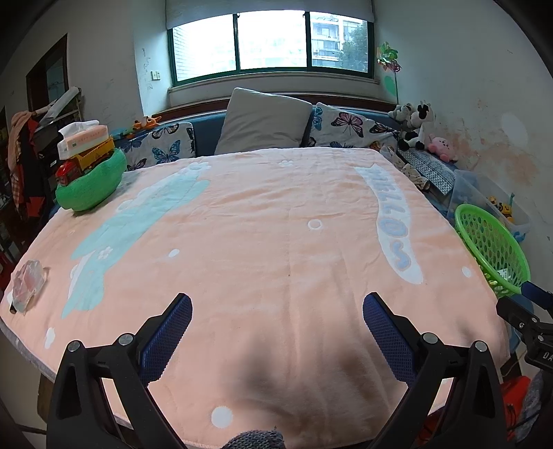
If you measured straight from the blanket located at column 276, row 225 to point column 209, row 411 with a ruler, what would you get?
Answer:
about 284 mm
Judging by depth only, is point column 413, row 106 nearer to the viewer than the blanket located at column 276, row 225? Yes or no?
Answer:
no
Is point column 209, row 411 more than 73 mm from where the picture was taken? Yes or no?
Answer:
yes
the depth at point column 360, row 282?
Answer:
about 254 mm
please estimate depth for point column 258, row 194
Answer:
about 423 mm
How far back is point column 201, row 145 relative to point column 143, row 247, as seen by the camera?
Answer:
about 926 mm
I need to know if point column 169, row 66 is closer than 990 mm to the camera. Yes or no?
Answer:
no
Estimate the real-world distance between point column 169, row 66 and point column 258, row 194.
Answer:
about 2144 mm
